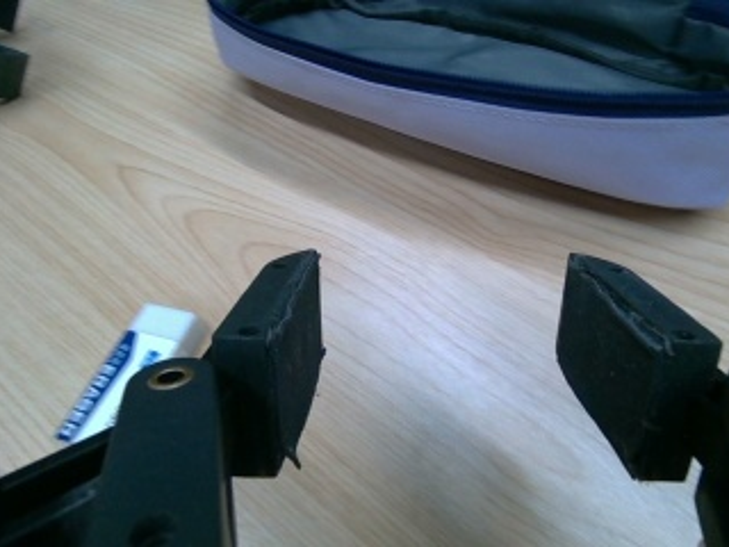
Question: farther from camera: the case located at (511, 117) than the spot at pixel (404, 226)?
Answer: No

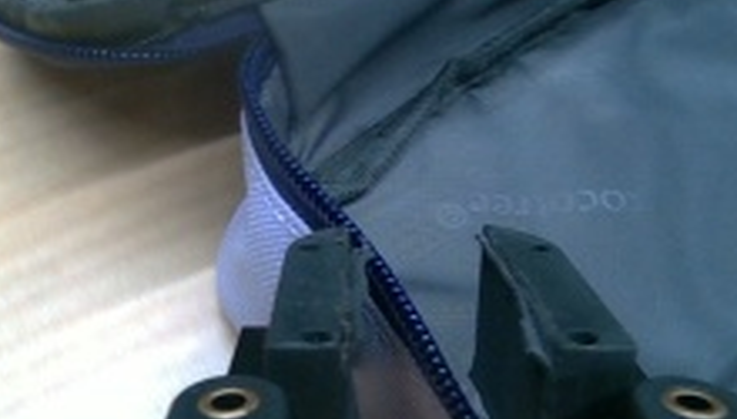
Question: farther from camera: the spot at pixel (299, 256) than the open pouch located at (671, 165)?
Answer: No

